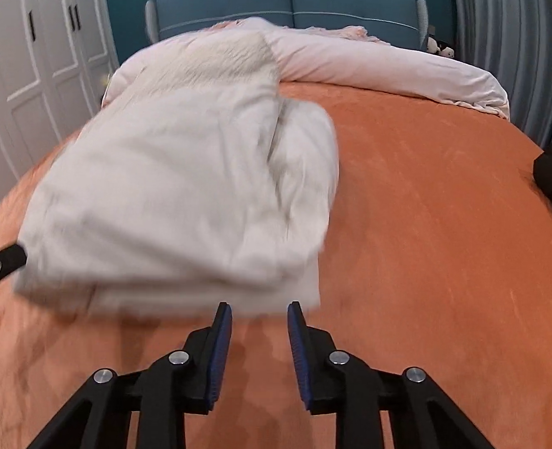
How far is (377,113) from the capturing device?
49.6 centimetres

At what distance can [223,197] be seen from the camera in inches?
4.87

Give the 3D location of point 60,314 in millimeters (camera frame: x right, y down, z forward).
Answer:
(-184, 74, 151)

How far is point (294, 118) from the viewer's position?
0.174 m

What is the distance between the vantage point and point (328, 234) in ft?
0.715

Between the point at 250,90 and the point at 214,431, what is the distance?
0.215 metres

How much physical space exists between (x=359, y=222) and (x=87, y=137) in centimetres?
23.1

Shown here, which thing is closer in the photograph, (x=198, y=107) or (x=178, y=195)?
(x=178, y=195)

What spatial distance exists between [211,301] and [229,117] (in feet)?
0.354

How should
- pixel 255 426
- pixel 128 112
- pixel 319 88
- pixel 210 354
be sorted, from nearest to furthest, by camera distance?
1. pixel 210 354
2. pixel 255 426
3. pixel 128 112
4. pixel 319 88

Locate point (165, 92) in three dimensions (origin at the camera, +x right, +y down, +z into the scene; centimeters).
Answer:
(-7.8, -9.6, 15.5)

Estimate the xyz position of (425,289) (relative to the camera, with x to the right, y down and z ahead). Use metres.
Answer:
(0.118, 0.048, 0.171)

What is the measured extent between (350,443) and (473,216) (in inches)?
11.83

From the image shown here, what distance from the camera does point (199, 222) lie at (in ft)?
0.375

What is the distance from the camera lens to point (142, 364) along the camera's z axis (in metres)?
0.131

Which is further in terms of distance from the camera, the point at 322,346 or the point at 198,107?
the point at 198,107

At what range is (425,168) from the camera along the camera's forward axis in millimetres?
314

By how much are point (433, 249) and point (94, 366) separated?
0.289 m

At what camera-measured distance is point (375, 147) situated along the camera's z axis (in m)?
0.357

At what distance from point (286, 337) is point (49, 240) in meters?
0.158

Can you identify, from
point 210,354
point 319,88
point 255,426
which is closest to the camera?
point 210,354

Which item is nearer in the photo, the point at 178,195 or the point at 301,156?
the point at 178,195

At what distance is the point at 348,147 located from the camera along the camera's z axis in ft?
1.162
